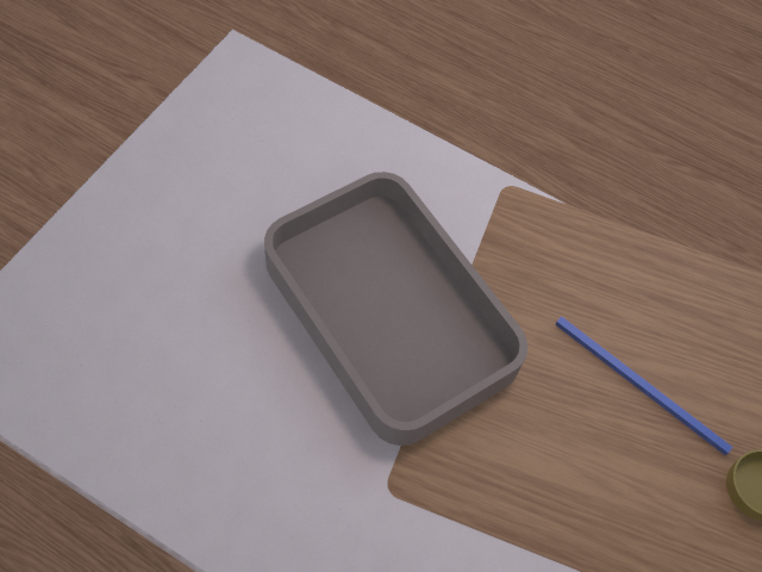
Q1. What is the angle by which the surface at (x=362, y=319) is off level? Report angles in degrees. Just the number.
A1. 0

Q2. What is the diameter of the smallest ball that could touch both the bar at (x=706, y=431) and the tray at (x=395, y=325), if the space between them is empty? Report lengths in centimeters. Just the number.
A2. 5.9

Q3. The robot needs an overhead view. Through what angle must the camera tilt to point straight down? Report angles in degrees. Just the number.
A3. 29

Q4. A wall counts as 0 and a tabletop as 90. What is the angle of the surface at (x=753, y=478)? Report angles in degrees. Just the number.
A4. 90

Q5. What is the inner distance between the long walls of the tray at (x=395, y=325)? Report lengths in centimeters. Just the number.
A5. 17.1

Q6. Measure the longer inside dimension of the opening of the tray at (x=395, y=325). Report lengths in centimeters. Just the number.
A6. 27.4

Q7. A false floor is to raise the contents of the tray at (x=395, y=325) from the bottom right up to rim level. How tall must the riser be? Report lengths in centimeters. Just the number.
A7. 3.8

